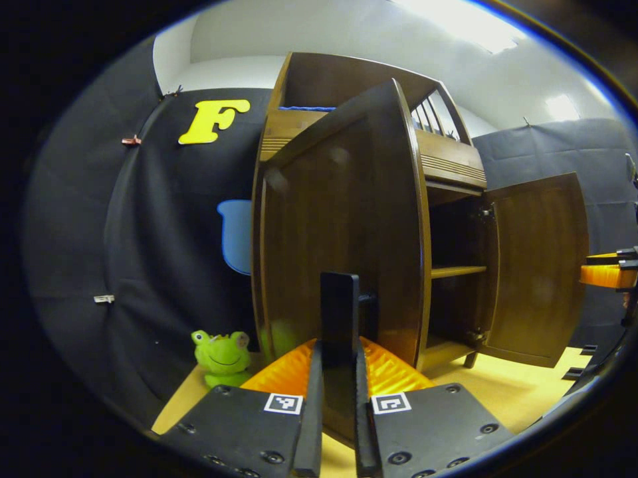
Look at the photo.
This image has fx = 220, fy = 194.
Input: Compare the depth of the spot at 434,214 and the spot at 452,285; which is closer to the camera?
Output: spot at 452,285
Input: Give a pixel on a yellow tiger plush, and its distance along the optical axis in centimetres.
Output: no yellow tiger plush in this image
Input: At which pixel can you see a green frog plush, and how far away, in centimetres?
Output: 221,355, 38.8 cm
